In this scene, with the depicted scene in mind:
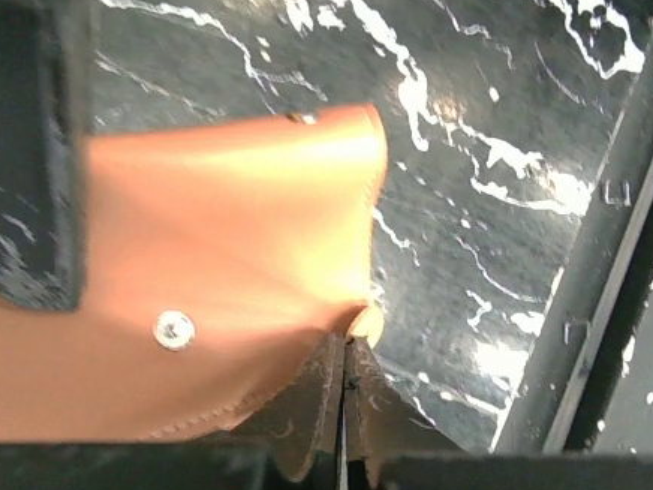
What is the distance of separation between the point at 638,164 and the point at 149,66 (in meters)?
0.18

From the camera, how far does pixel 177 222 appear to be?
123 millimetres

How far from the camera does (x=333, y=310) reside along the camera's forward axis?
0.14 metres

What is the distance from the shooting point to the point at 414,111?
17.7cm

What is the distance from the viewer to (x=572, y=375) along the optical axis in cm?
21.3

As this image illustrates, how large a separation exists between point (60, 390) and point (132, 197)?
1.87 inches

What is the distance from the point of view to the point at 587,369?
217mm

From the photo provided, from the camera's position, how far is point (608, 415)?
0.693 ft

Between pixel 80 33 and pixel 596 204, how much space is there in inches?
7.62

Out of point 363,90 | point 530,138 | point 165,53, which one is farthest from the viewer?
point 530,138

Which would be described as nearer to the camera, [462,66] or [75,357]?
[75,357]

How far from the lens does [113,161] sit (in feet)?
0.38

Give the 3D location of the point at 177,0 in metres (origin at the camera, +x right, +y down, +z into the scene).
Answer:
(-0.037, -0.061, 0.150)

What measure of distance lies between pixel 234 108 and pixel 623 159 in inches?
5.87

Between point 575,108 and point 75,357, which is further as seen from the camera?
point 575,108

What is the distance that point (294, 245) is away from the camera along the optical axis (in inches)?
5.16

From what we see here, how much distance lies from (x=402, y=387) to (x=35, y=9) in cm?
7.9

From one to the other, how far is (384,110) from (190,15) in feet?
0.19

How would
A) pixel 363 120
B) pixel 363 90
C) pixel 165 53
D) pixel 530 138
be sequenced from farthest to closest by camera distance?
pixel 530 138
pixel 363 90
pixel 165 53
pixel 363 120

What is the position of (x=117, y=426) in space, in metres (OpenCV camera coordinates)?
(-0.048, 0.042, 0.133)

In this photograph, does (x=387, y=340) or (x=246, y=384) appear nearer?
(x=246, y=384)

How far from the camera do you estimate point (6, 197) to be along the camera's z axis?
9.8cm

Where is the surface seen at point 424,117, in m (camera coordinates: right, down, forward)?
(0.030, -0.039, 0.179)
